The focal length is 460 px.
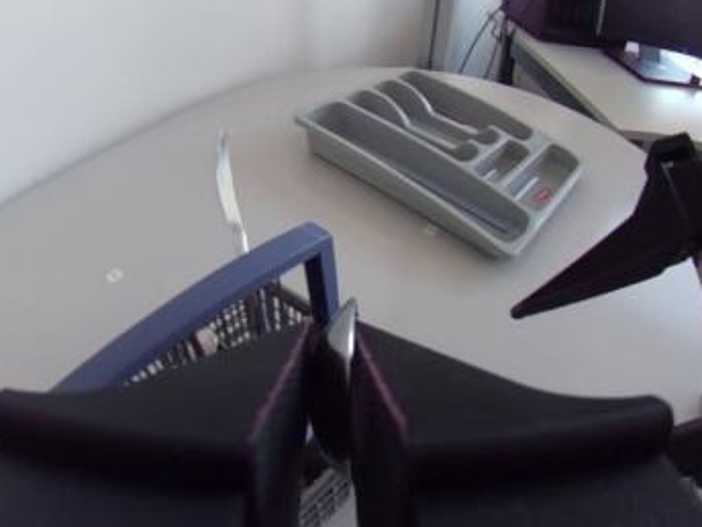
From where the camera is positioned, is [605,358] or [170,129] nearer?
[605,358]

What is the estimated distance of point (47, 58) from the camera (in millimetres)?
509

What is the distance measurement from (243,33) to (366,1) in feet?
1.27

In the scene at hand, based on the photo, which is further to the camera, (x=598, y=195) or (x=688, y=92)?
(x=688, y=92)

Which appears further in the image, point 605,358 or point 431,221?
point 431,221

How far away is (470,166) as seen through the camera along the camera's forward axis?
22.84 inches

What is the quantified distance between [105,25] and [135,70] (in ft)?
0.33

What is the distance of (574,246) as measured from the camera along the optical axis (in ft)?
1.81

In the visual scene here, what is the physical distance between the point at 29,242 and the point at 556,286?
23.60 inches

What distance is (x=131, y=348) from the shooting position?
17.4 centimetres

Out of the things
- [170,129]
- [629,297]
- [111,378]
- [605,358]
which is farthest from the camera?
[170,129]

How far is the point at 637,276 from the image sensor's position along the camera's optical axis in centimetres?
15.6

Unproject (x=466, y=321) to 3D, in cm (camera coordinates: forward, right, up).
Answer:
(46.5, 11.8, -6.1)

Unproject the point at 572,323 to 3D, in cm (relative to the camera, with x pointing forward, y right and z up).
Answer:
(46.5, 24.2, -7.1)

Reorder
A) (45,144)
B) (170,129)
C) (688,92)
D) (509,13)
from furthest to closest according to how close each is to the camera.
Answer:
(509,13) > (688,92) > (170,129) > (45,144)

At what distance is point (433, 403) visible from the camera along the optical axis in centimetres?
5.8

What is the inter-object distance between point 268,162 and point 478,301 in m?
0.35

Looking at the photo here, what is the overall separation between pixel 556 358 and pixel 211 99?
2.296ft

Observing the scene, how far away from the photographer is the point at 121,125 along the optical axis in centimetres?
67.5

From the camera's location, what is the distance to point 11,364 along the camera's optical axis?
0.38 m

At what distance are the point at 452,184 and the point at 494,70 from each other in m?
1.04

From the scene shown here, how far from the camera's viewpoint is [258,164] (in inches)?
25.15

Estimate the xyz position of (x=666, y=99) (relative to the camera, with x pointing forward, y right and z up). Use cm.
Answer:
(95.9, 84.3, 40.2)
